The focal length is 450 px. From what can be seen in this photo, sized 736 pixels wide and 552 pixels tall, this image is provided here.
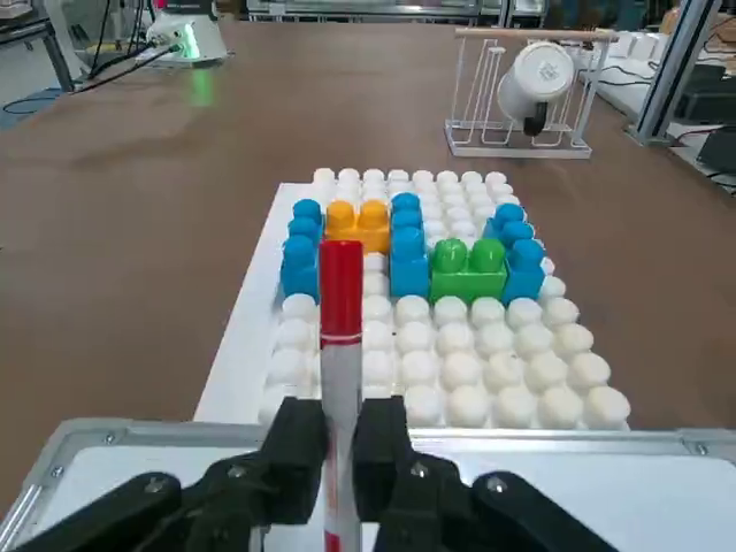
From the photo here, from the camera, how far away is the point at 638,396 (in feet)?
1.143

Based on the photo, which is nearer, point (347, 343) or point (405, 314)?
point (347, 343)

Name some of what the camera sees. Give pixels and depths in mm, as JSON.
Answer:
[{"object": "white baseplate", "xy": [483, 357], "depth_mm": 333}, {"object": "pen", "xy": [339, 308], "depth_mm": 126}]

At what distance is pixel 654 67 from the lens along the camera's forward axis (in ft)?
4.130

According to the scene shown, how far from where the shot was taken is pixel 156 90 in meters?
0.954

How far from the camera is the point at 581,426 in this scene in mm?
292

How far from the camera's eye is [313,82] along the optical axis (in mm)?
1032

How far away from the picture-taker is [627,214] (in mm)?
581

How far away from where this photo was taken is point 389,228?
0.414m

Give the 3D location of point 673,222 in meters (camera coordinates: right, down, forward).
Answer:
(0.388, -0.075, 0.568)

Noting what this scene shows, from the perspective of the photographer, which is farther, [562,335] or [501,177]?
[501,177]

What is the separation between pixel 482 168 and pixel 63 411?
598 mm

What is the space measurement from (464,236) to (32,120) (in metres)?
0.818

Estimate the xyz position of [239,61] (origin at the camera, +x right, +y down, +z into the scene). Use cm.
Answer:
(-35.2, -58.6, 117.9)

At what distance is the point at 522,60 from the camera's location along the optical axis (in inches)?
24.77

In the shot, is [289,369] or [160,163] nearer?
[289,369]

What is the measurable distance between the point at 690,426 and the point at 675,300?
16.0cm

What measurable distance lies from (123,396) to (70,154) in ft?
1.735
